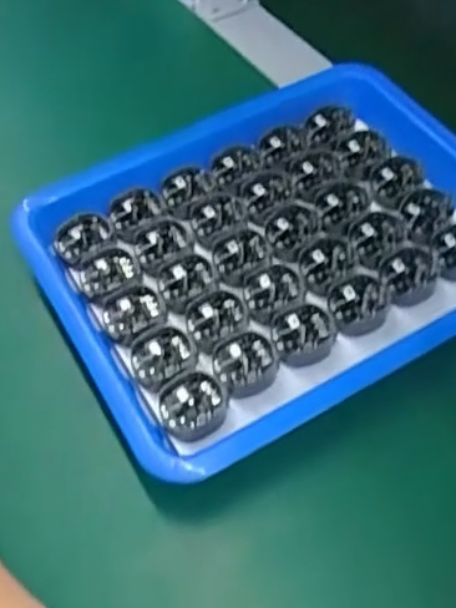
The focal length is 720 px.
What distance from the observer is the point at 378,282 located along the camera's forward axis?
33.0 centimetres

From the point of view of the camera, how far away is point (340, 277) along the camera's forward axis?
333 millimetres

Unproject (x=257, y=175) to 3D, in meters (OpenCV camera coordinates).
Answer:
(0.015, -0.067, 0.375)

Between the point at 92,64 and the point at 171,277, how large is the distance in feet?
1.137

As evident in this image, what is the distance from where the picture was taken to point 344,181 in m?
0.372

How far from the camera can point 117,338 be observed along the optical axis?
12.74 inches

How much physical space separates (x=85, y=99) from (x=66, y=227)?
32.5cm

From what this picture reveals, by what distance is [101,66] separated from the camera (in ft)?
1.988

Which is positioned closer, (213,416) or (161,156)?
(213,416)

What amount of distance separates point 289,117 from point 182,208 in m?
0.083

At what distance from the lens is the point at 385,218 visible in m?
0.354

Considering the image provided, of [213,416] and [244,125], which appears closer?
[213,416]

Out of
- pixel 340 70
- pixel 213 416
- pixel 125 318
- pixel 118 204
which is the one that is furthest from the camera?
pixel 340 70

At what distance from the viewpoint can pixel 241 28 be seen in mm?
491

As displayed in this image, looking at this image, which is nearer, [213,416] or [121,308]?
[213,416]

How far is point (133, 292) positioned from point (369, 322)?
0.353 ft

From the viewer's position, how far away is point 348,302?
325mm

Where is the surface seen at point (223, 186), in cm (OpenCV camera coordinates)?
(-0.2, -6.0, 36.9)

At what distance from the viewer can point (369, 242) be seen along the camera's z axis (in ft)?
1.133

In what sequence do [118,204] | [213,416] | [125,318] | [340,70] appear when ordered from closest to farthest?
[213,416] < [125,318] < [118,204] < [340,70]

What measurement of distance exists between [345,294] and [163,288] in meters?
0.083

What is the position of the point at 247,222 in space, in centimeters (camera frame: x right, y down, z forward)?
(1.0, -4.0, 35.6)

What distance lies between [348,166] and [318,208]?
0.115 ft
